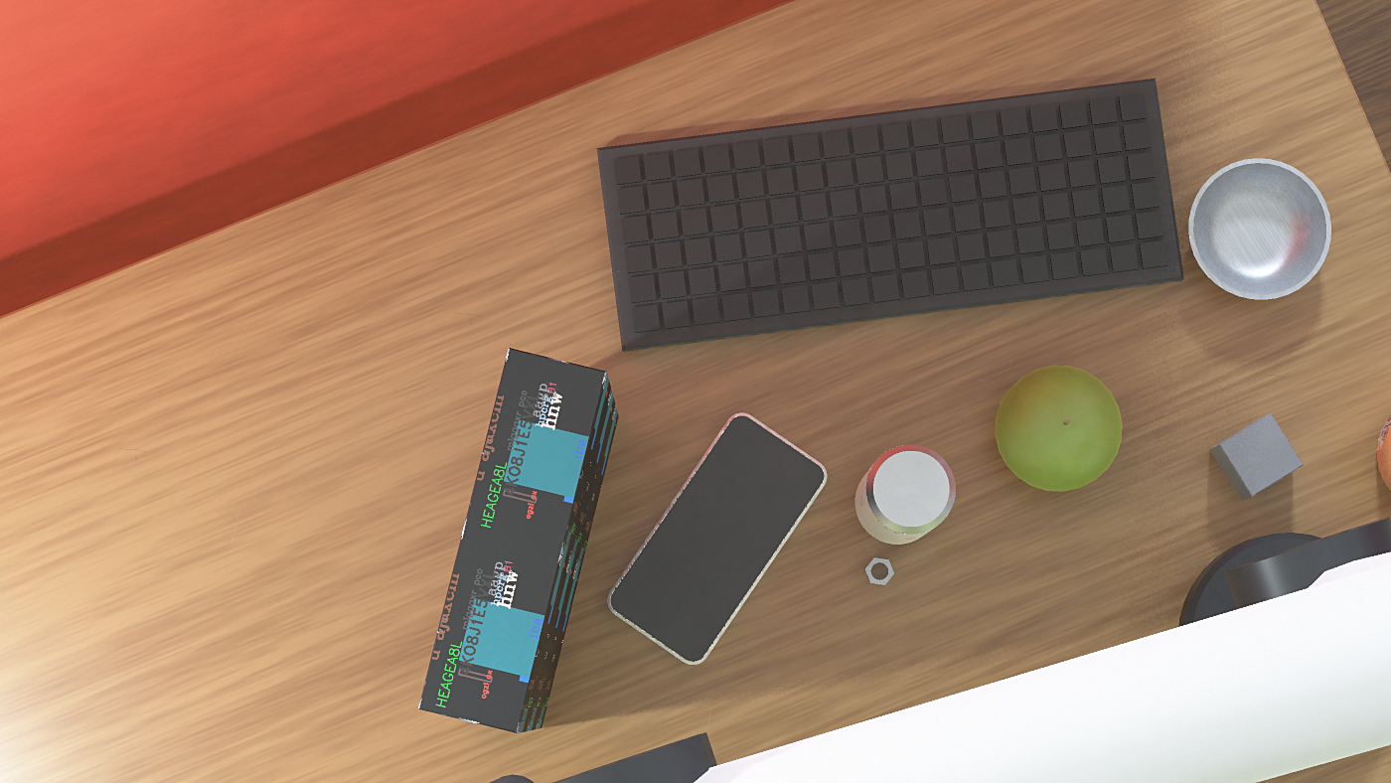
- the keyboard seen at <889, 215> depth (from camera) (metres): 2.0
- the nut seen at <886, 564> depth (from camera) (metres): 2.0
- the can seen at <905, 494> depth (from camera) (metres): 1.9
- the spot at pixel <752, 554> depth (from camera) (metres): 2.0
